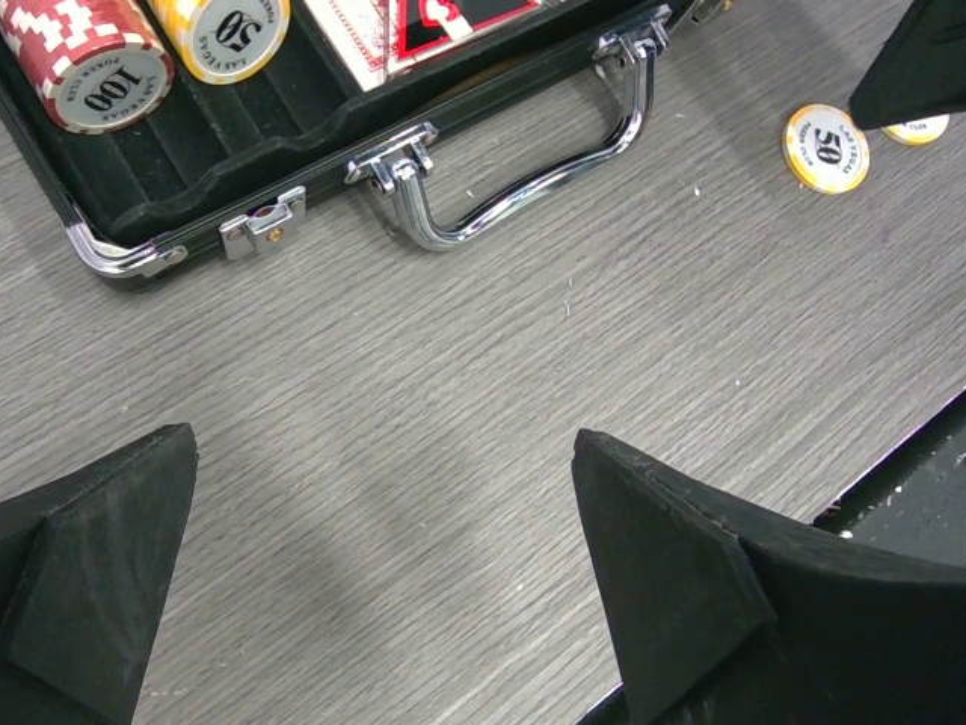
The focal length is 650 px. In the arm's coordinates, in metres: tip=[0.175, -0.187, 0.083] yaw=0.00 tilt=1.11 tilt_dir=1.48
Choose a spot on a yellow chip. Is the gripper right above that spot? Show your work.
Yellow chip: at (823, 142)
Going straight down, the gripper lands at: (347, 468)
Offset right in the picture ≈ 0.199 m
Offset up in the picture ≈ 0.138 m
Picture right, in the arm's axes = (cos(yaw), sin(yaw)) = (cos(0.00), sin(0.00)) = (1.000, 0.000)
Picture up, in the arm's axes = (-sin(yaw), cos(yaw)) = (0.000, 1.000)
Move = offset right × picture right + offset up × picture up = 0.199 × (1.000, 0.000) + 0.138 × (0.000, 1.000) = (0.199, 0.138) m
Goal = tip + move = (0.175, -0.187) + (0.199, 0.138) = (0.374, -0.049) m
Length of the move = √(0.199² + 0.138²) = 0.242 m
Lined up (within 0.02 m)? 0.242 ≥ 0.02, so no
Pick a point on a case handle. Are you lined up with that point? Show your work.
Case handle: at (396, 165)
Going straight down, the gripper lands at: (347, 468)
Offset right in the picture ≈ 0.010 m
Offset up in the picture ≈ 0.091 m
Picture right, in the arm's axes = (cos(yaw), sin(yaw)) = (cos(0.00), sin(0.00)) = (1.000, 0.000)
Picture up, in the arm's axes = (-sin(yaw), cos(yaw)) = (0.000, 1.000)
Move = offset right × picture right + offset up × picture up = 0.010 × (1.000, 0.000) + 0.091 × (0.000, 1.000) = (0.010, 0.091) m
Goal = tip + move = (0.175, -0.187) + (0.010, 0.091) = (0.185, -0.096) m
Length of the move = √(0.010² + 0.091²) = 0.092 m
Lined up (within 0.02 m)? 0.092 ≥ 0.02, so no
